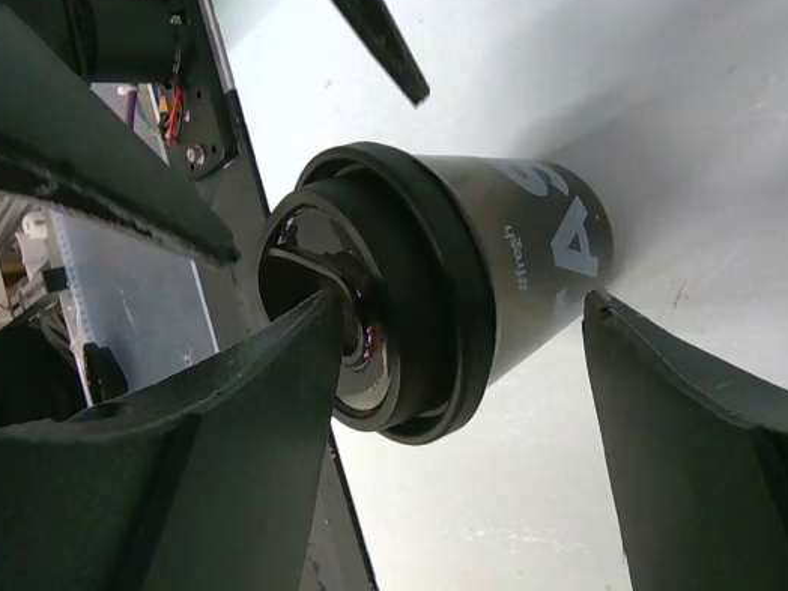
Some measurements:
[request] From the tips of the fingers, how far forward along the approach axis is the black cup?
[reply] 0.3 inches.
